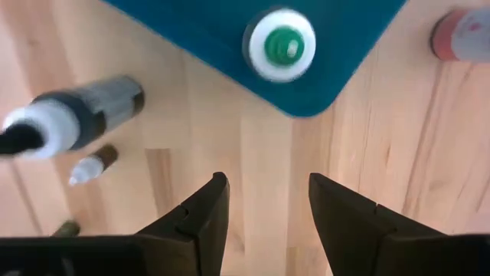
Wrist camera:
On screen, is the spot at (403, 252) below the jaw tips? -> Yes.
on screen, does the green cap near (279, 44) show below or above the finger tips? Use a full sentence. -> The green cap near (279, 44) appears above the finger tips in the photo.
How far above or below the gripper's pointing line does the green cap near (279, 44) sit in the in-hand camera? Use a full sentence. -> The up/down offset of the green cap near (279, 44) from the tool axis, in the tool frame, is 5.6 centimeters up.
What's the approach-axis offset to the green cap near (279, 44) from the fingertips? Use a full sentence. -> Moving straight along its axis, the tool tip reaches the level of the green cap near (279, 44) after 0.9 centimeters.
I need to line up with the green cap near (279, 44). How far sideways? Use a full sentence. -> With respect to the gripper tips, the lateral displacement of the green cap near (279, 44) is 0.3 centimeters to the right.
